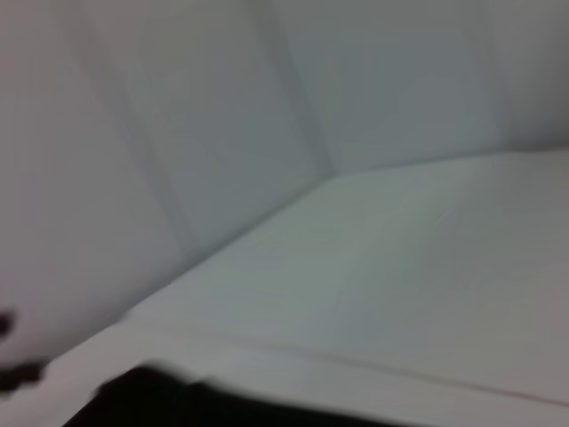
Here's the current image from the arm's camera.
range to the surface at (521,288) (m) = 0.522
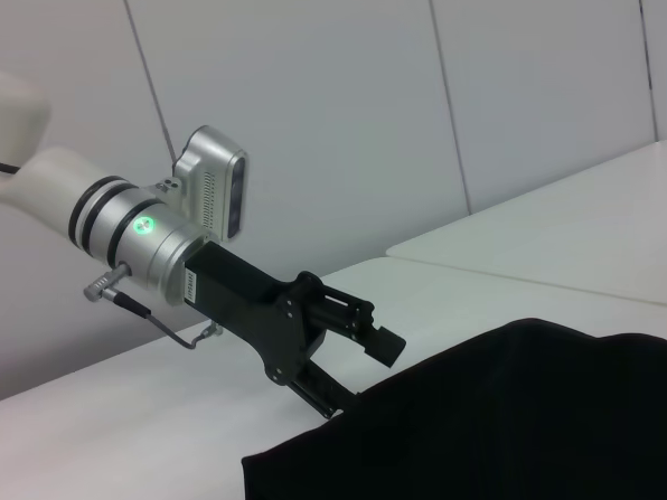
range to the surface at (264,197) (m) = 0.855
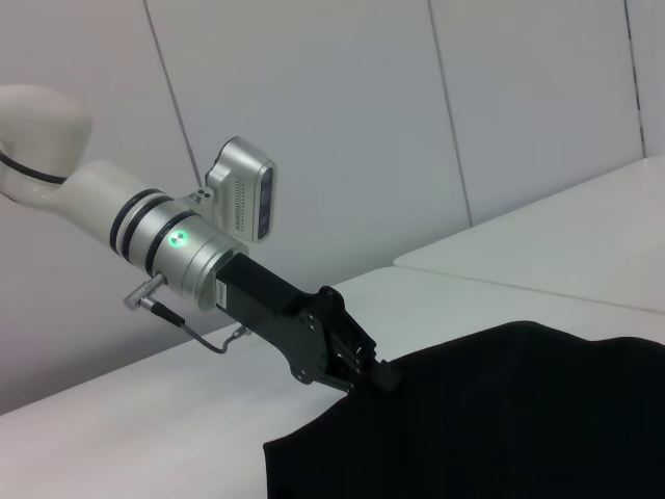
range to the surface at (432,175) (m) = 0.952
